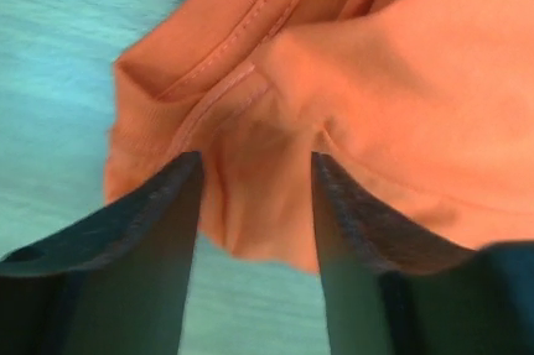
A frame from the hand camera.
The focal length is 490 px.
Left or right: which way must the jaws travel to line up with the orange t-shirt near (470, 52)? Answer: For the orange t-shirt near (470, 52), it's right.
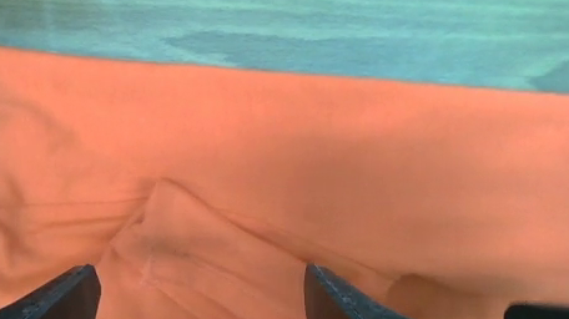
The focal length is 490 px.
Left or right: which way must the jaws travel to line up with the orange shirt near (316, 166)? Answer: For the orange shirt near (316, 166), it's right.
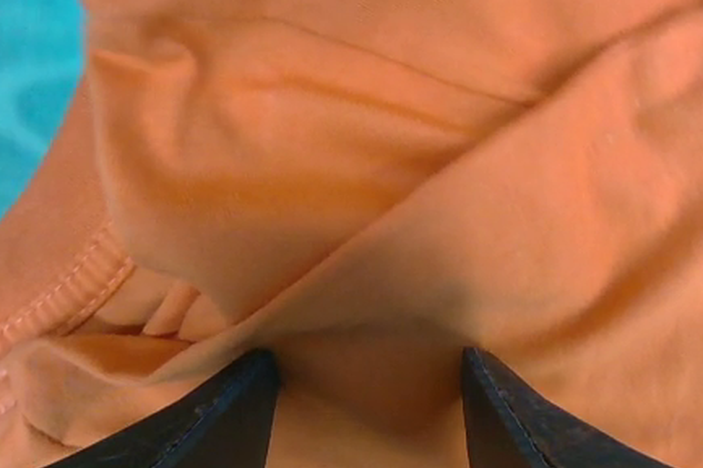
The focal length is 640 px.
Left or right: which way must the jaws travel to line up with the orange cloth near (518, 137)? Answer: For the orange cloth near (518, 137), it's right.
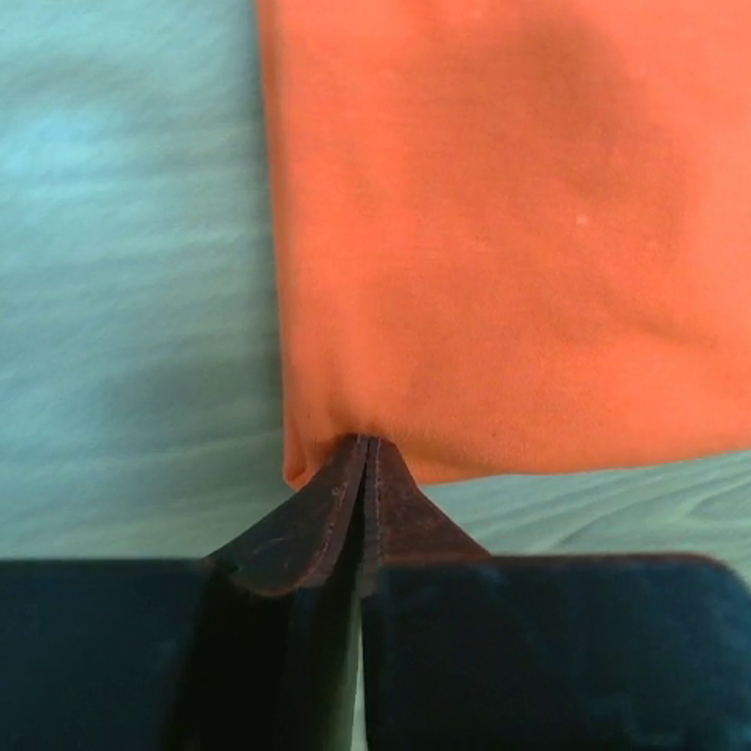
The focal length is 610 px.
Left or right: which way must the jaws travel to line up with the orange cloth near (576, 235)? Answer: For the orange cloth near (576, 235), it's right.
